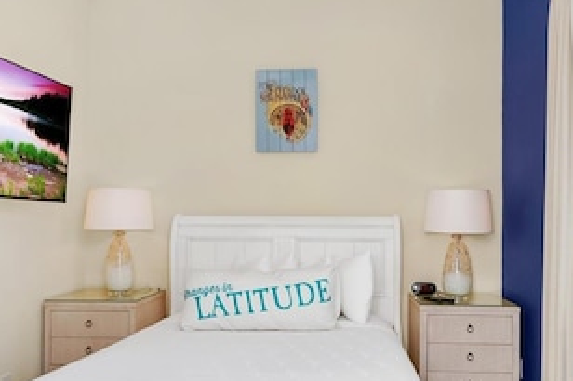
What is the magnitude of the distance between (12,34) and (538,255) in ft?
10.2

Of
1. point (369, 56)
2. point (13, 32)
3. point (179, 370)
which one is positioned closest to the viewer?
point (179, 370)

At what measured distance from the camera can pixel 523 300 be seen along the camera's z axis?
294 centimetres

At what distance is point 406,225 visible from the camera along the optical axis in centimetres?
334

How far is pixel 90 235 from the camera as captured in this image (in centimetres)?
360

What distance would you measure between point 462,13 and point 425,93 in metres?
0.58

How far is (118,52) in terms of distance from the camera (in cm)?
367

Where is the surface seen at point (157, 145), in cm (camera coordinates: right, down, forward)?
(-87, -30, 359)

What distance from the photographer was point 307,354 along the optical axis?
220 cm

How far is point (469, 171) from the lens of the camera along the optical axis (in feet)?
10.9

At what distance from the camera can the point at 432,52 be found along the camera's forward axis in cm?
339

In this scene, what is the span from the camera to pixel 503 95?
331cm

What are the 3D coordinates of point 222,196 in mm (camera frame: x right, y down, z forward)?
(-420, 43, 3506)

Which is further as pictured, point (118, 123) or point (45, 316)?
point (118, 123)

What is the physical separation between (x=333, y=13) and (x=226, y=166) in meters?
1.25

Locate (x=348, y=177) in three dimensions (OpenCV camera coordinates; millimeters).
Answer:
(426, -82, 3404)

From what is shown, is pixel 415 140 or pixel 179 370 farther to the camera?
pixel 415 140

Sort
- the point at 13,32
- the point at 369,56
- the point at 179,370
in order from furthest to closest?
the point at 369,56, the point at 13,32, the point at 179,370

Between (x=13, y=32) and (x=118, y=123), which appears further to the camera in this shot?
(x=118, y=123)

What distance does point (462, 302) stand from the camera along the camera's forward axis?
293 centimetres

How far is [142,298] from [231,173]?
987mm

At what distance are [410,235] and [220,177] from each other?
133 cm

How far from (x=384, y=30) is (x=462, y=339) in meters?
2.03
